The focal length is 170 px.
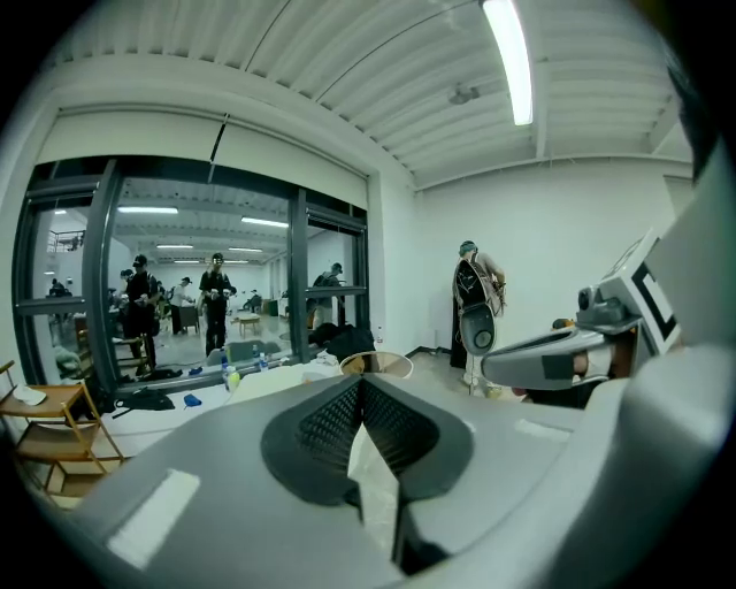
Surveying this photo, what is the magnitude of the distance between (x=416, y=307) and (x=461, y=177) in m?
2.10

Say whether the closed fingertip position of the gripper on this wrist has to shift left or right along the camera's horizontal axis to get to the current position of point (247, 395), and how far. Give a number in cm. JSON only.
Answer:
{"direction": "left", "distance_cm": 66.5}

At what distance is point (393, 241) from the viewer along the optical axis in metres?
2.11

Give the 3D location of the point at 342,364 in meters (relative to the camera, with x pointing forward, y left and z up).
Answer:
(1.390, 0.187, -0.636)

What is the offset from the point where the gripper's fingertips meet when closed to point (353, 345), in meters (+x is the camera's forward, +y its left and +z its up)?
(1.502, 0.109, -0.491)

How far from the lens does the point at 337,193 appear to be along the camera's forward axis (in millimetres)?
1723

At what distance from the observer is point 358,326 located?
2.26m

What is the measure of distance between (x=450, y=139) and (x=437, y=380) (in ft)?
9.64

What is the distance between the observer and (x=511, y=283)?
185.8 centimetres

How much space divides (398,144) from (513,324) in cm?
278.0

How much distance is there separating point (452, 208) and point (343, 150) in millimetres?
1738

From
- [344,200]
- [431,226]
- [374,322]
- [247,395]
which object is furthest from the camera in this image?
[431,226]

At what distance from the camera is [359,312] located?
2.24 metres

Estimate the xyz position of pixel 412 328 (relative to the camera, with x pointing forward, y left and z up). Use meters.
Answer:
(2.418, -0.696, -0.570)

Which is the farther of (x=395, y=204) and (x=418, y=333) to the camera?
(x=418, y=333)

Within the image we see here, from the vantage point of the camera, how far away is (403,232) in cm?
226.7

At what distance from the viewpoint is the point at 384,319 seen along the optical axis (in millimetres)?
1996

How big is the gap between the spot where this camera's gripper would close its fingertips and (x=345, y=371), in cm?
149.9

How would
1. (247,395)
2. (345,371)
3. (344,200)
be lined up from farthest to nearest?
(344,200)
(345,371)
(247,395)

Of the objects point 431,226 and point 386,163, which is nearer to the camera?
point 386,163

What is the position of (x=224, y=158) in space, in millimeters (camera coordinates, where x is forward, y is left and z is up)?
(910, 1067, 1006)

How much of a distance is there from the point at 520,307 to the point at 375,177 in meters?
2.52

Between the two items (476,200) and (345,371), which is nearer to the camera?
(345,371)

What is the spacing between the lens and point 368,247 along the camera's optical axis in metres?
2.12

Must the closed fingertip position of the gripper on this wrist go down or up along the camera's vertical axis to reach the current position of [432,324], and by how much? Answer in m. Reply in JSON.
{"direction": "down", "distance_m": 0.515}

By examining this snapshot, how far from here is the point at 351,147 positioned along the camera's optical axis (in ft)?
5.10

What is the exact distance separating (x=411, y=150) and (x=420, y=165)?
369mm
